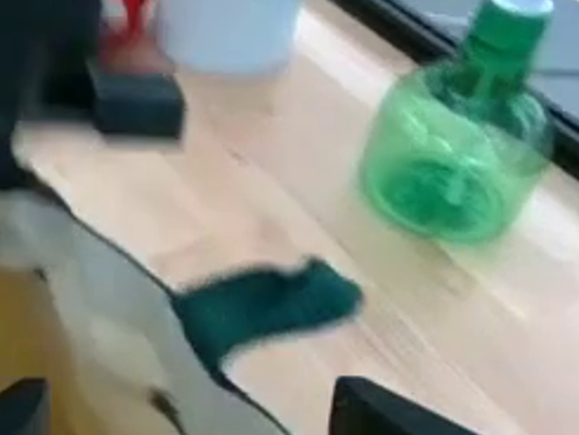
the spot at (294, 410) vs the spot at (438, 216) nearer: the spot at (294, 410)
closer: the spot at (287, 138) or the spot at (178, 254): the spot at (178, 254)
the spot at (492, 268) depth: 16.5 inches
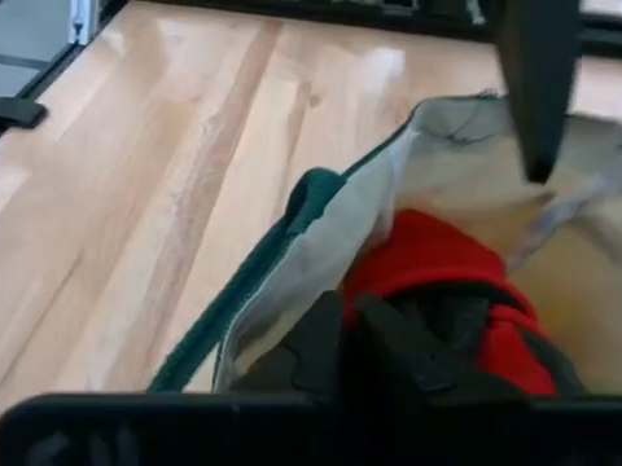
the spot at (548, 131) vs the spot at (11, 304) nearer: the spot at (548, 131)
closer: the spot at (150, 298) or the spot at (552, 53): the spot at (552, 53)
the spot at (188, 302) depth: 9.7 inches
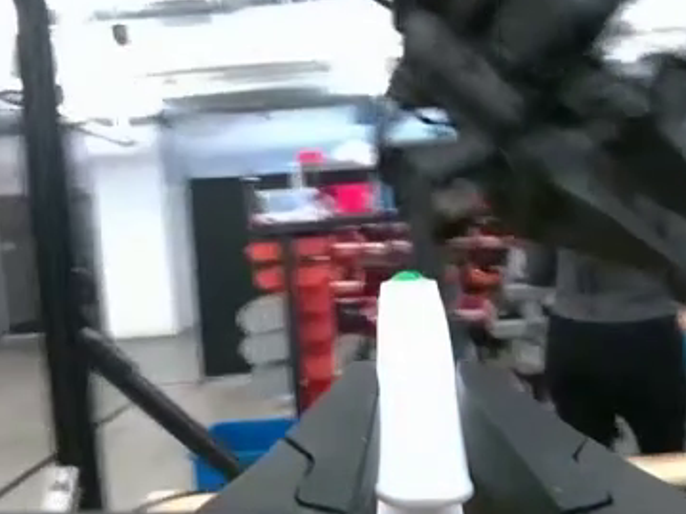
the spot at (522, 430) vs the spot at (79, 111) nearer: the spot at (522, 430)
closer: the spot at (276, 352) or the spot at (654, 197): the spot at (654, 197)
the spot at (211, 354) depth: 169.3 inches
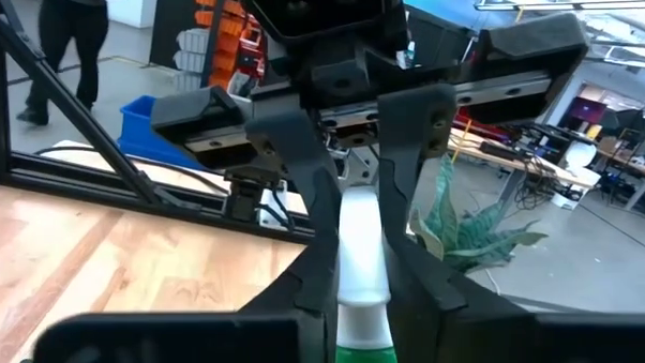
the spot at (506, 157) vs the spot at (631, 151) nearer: the spot at (506, 157)
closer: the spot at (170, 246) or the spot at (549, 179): the spot at (170, 246)
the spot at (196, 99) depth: 6.3 inches
